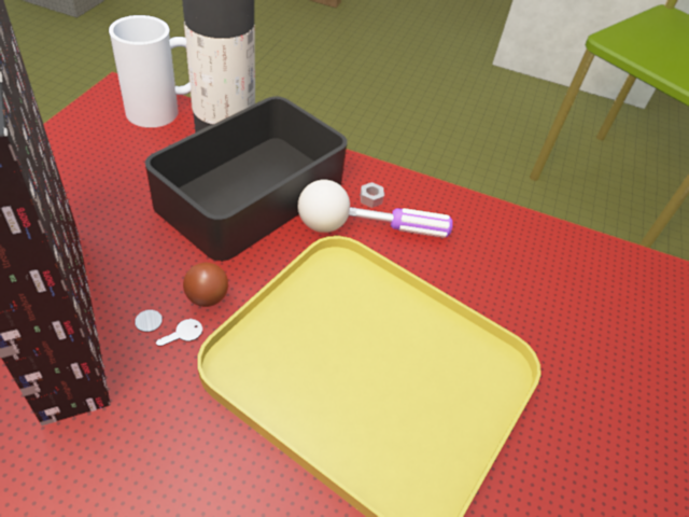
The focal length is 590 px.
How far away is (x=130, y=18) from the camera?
2.324ft

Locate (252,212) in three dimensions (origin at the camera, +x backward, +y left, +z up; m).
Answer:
(-0.603, 0.094, 0.047)

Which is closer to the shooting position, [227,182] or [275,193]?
[275,193]

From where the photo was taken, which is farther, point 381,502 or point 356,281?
point 356,281

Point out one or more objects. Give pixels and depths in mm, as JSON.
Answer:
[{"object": "nut", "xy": [369, 192], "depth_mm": 712}, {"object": "key", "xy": [183, 333], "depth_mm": 552}, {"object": "mug", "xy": [146, 70], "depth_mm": 697}, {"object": "tray", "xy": [371, 380], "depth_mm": 541}]

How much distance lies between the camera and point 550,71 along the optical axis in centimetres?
222.1

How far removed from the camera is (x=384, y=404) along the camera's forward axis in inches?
20.74

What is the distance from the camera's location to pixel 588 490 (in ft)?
1.631

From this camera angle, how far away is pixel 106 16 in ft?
7.268

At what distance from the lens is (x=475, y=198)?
731mm

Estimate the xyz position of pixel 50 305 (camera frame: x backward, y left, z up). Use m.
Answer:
(-0.389, 0.193, -0.031)

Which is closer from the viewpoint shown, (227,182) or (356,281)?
(356,281)

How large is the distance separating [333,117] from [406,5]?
3.017 ft

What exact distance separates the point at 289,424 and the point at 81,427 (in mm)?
170

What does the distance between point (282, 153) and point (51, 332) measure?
403 mm

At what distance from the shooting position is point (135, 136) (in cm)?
74.0

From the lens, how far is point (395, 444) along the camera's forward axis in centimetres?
50.3

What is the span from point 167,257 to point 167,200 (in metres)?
0.060
